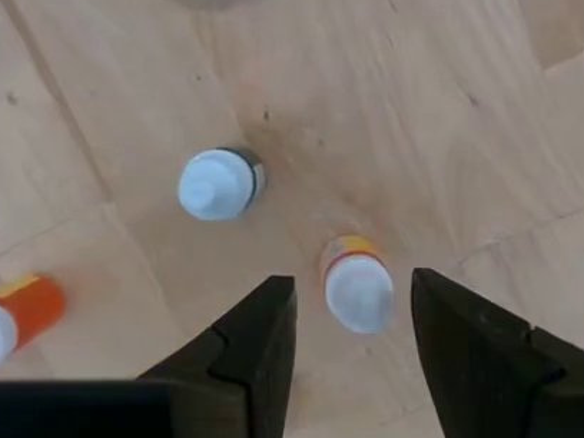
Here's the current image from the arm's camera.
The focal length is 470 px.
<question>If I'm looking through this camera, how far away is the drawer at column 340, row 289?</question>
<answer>I don't see any drawer in this image.</answer>
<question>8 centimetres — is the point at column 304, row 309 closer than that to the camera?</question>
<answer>no</answer>
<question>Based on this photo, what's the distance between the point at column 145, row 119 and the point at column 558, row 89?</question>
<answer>The segment joining the point at column 145, row 119 and the point at column 558, row 89 has a length of 12.8 centimetres.</answer>
